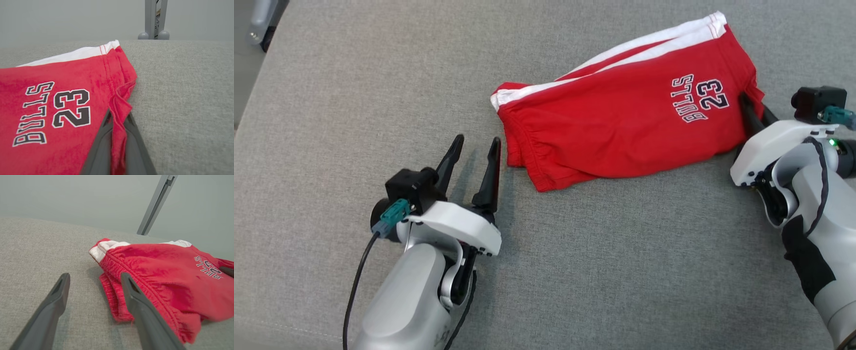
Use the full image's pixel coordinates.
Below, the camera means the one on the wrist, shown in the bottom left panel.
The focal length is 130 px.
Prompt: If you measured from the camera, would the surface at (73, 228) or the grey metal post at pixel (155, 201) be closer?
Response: surface at (73, 228)

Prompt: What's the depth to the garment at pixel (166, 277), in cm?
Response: 14.6

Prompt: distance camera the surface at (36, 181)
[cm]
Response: 44.0

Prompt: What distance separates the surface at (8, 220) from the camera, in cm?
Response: 23.7

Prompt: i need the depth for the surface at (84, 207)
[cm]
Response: 53.8

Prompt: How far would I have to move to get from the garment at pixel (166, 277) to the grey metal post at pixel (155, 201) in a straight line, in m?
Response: 0.543

